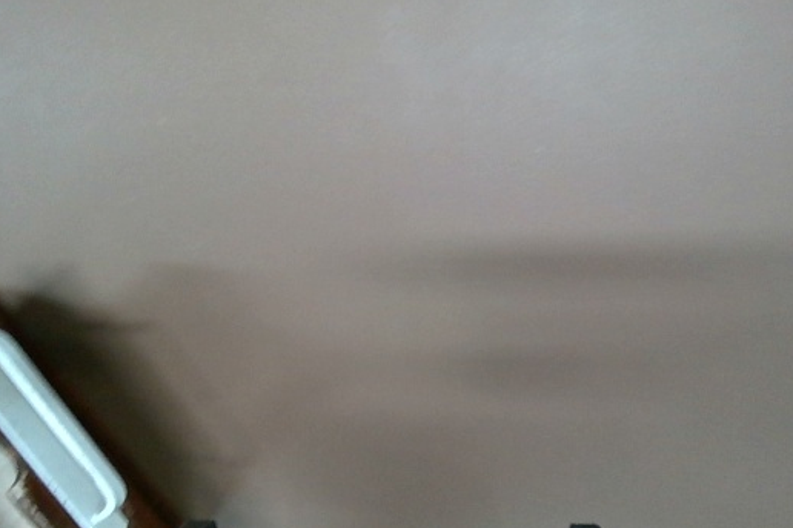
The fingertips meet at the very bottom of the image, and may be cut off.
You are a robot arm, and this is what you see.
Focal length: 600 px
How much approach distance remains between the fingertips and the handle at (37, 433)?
0.278 metres
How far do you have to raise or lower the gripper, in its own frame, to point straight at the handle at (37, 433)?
down by 0.087 metres
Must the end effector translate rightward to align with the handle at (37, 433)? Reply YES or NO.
NO
